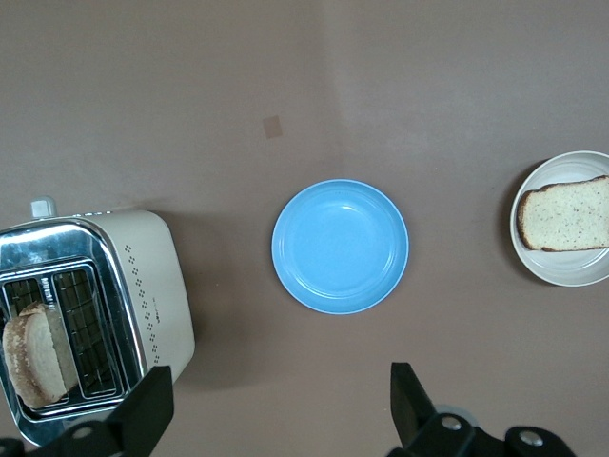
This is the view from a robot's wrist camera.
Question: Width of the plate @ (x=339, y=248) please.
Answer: 0.199 m

